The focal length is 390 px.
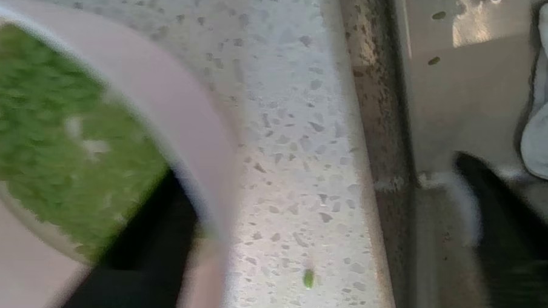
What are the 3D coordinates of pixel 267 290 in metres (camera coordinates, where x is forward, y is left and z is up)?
(0.161, 0.003, -0.057)

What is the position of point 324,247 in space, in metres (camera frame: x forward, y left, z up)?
(0.148, -0.020, -0.036)

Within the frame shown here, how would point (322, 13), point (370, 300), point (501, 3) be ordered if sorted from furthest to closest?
1. point (501, 3)
2. point (370, 300)
3. point (322, 13)

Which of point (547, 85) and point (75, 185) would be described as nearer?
point (75, 185)

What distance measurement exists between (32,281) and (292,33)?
0.15 m

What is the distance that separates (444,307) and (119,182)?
200mm

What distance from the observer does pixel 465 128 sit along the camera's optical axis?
0.31 meters

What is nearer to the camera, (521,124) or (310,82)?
(310,82)

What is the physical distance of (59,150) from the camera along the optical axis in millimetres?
157

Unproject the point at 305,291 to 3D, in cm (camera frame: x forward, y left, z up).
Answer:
(15.8, -1.3, -5.7)

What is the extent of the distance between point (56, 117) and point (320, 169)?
0.10 m

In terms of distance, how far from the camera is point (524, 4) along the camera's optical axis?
0.28 meters

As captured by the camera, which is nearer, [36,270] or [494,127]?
[36,270]

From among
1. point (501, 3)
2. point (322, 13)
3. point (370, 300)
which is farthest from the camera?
point (501, 3)

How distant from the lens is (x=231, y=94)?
5.06 inches

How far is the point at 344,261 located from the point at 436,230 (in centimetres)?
17.1

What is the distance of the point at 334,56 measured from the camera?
119 mm

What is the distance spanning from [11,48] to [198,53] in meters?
0.07

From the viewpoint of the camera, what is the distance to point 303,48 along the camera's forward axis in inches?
4.64

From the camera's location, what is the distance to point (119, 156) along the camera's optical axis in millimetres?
150

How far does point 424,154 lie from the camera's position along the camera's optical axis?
1.063 feet

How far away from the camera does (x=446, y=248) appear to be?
0.27m
